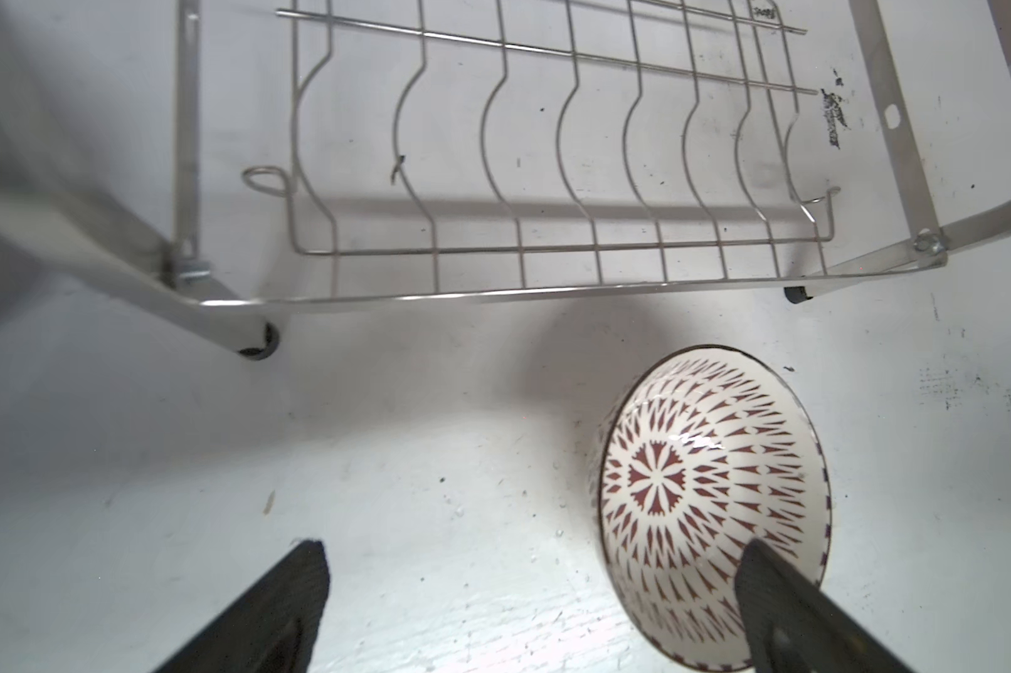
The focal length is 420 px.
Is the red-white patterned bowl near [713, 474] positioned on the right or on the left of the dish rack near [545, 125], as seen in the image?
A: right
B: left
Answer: A: right
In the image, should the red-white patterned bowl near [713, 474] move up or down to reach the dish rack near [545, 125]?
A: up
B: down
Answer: A: up
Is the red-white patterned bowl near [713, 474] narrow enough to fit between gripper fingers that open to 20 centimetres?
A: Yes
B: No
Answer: A: Yes
